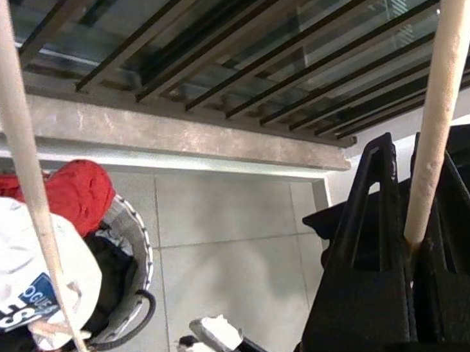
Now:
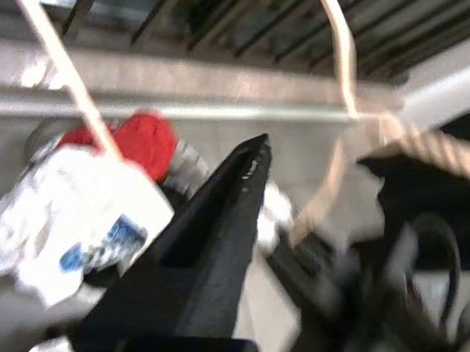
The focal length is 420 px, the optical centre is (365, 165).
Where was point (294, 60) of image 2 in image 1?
[246, 117]
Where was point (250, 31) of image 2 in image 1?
[204, 86]
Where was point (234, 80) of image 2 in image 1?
[181, 133]
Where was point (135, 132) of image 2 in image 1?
[71, 180]
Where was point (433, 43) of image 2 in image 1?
[381, 110]
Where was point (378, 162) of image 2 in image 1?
[324, 221]
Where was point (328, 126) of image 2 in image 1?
[273, 185]
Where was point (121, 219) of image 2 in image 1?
[41, 278]
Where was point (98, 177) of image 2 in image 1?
[19, 228]
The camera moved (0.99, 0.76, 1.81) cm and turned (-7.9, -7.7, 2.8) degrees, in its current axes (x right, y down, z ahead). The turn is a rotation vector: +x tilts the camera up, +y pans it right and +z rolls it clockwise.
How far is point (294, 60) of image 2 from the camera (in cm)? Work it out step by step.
Same point in image 1: (246, 117)
Lens distortion: small
Without the rotation = (246, 117) rotated by (7.9, 7.7, -2.8) degrees = (299, 64)
Disparity in x = 299 - 294 = 5 px, too small to triangulate
Depth by eye ≈ 127.5 cm
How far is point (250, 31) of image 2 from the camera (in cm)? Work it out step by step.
Same point in image 1: (204, 86)
Lens distortion: small
Without the rotation = (204, 86) rotated by (7.9, 7.7, -2.8) degrees = (257, 35)
Disparity in x = 257 - 250 = 7 px, too small to triangulate
Depth by eye ≈ 105.6 cm
